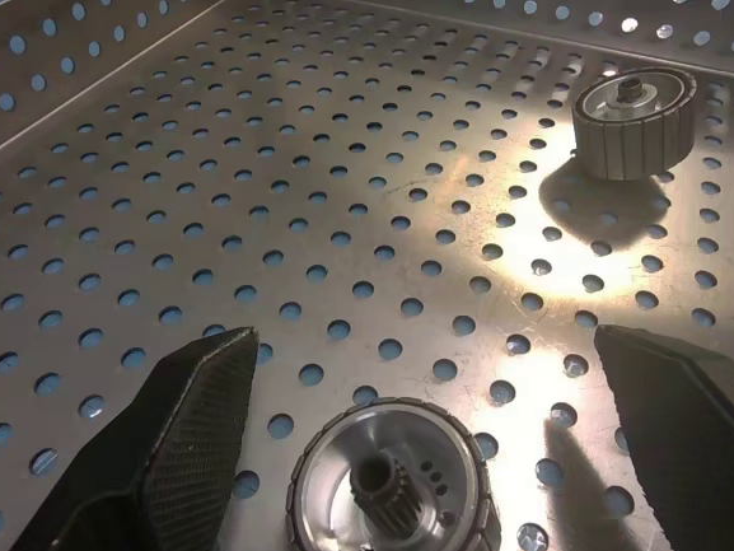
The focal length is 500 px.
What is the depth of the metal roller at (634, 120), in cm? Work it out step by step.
Actual size: about 3.7 cm
Edges: (634, 70), (634, 180)
Size in the image = 180 - 70 = 110 px
Depth = focal length * actual size / size in the image = 500 * 3.7 / 110 = 16.8 cm
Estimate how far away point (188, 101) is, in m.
0.208
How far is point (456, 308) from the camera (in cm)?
13.9
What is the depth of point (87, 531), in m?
0.055
